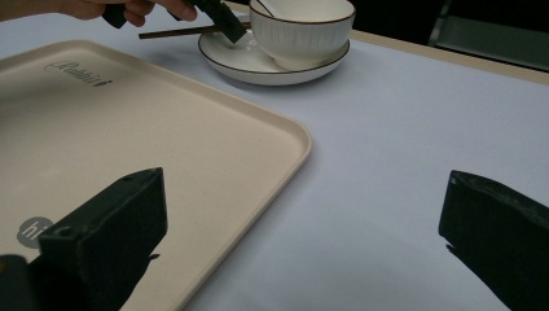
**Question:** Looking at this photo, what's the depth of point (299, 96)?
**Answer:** 298 mm

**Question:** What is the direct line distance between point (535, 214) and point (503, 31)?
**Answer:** 1425 mm

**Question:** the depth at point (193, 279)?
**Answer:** 162 mm

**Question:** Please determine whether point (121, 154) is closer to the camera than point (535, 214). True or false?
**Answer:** false

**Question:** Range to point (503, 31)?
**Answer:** 1098 mm

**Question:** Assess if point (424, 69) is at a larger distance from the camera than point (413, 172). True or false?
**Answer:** true

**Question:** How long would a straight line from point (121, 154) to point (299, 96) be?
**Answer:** 179 mm

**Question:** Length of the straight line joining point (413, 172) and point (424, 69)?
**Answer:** 178 mm

